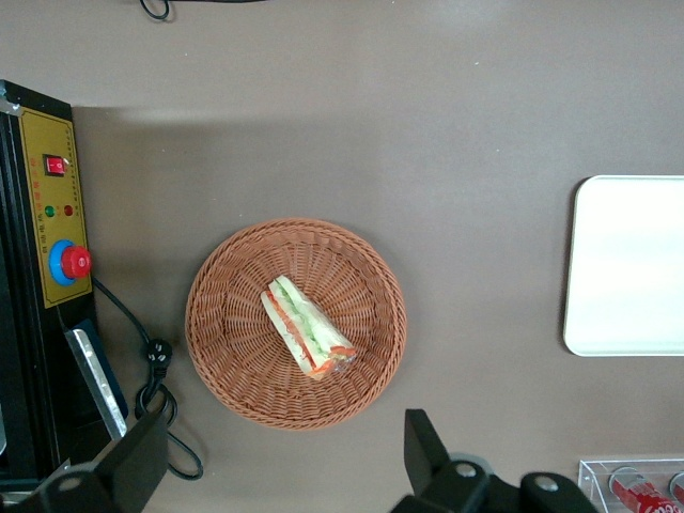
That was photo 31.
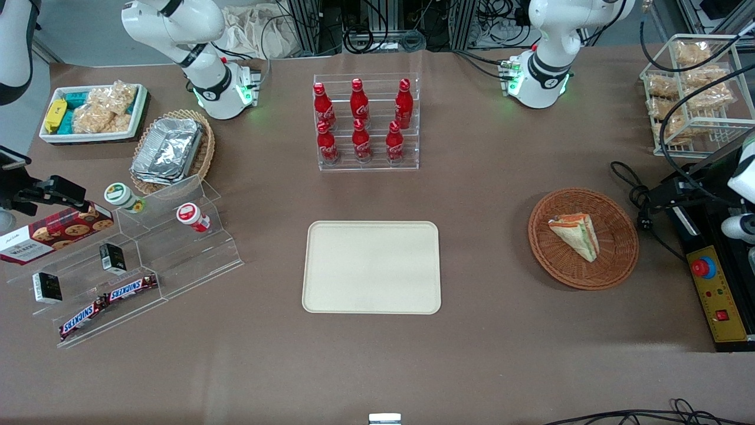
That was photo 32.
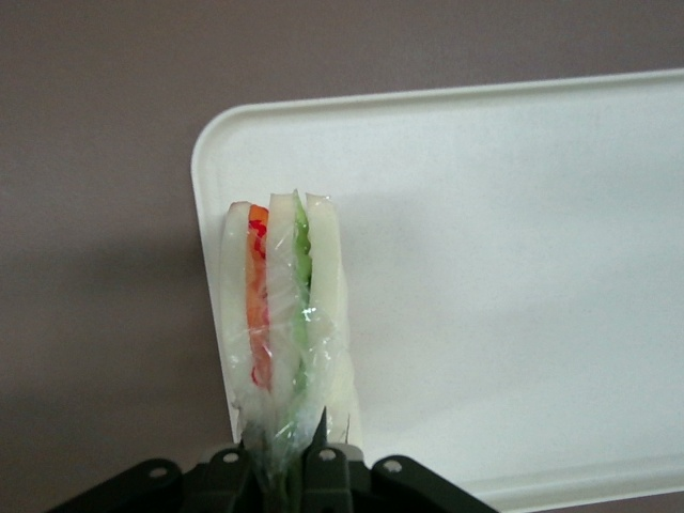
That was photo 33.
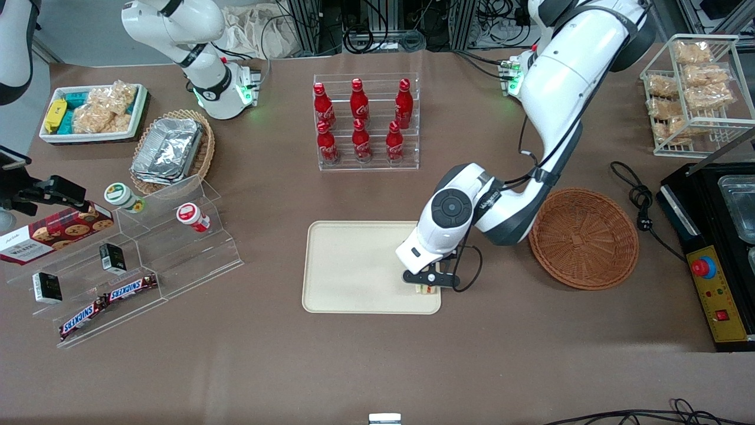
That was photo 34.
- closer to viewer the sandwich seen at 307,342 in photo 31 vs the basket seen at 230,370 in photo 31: the sandwich
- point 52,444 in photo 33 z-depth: 10.0in
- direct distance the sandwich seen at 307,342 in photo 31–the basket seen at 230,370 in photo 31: 6.0in
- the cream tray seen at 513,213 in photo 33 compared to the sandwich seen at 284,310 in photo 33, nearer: the sandwich
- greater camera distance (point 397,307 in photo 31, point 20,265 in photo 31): point 397,307 in photo 31
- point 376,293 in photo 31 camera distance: 22.6in
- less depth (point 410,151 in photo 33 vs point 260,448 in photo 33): point 260,448 in photo 33
